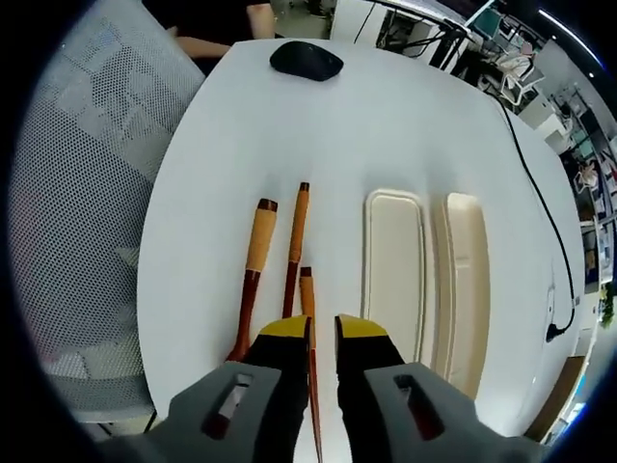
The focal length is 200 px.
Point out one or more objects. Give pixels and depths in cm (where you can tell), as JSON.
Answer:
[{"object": "wooden spoon", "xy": [253, 270], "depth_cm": 13.7}, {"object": "white table", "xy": [386, 125], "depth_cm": 19.5}, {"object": "mesh chair", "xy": [77, 193]}, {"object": "cable", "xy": [546, 207]}, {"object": "chopstick", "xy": [296, 241], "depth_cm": 14.7}, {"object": "cutlery case", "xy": [393, 260], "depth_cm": 15.2}]

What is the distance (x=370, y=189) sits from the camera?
0.170 meters

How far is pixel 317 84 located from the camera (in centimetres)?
20.7

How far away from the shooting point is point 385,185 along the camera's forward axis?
0.567 feet

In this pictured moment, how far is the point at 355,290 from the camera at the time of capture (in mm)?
145

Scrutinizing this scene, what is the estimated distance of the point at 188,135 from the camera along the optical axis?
0.172m

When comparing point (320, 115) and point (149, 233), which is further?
point (320, 115)

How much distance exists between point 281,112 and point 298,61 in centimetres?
8.7

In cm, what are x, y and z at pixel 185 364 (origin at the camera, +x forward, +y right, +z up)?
(11.3, -11.1, -11.6)

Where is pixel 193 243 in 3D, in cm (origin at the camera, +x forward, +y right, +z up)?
(14.3, -10.2, -1.5)

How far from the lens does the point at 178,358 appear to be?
11.3cm

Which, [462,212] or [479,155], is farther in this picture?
[479,155]

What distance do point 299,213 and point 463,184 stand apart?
18.4 cm

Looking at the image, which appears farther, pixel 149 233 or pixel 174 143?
pixel 174 143

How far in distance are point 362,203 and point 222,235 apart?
116mm

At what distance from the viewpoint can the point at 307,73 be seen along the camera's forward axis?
201 mm

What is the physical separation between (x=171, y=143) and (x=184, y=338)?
0.641 feet

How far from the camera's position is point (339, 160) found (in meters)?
0.175
